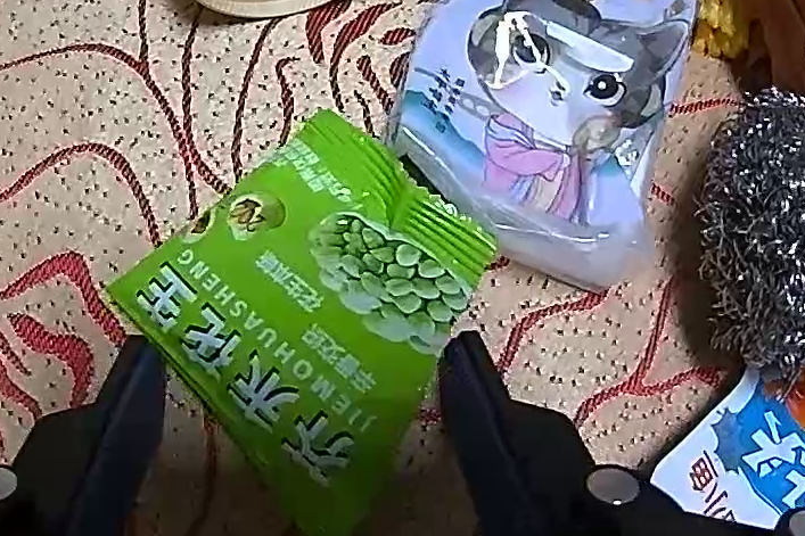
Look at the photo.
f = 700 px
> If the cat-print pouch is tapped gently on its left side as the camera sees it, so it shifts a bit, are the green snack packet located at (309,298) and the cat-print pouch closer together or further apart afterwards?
further apart
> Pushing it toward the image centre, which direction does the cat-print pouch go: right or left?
left
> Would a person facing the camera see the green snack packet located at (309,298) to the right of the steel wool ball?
yes
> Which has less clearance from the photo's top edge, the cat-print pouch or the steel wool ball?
the cat-print pouch
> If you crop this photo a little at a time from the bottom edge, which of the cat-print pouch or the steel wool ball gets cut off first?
the steel wool ball
